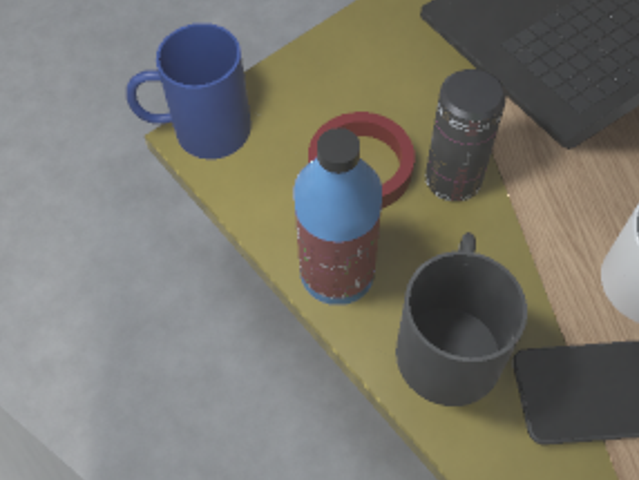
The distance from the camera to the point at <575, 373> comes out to 0.7 m.
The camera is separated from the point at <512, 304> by 0.6 m.
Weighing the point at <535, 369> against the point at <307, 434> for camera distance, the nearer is the point at <535, 369>.
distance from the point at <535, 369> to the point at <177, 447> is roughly 1.0 m
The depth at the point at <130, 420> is 1.6 m.
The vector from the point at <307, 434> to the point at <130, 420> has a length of 0.3 m.
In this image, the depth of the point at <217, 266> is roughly 1.7 m.
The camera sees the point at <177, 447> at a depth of 1.5 m.
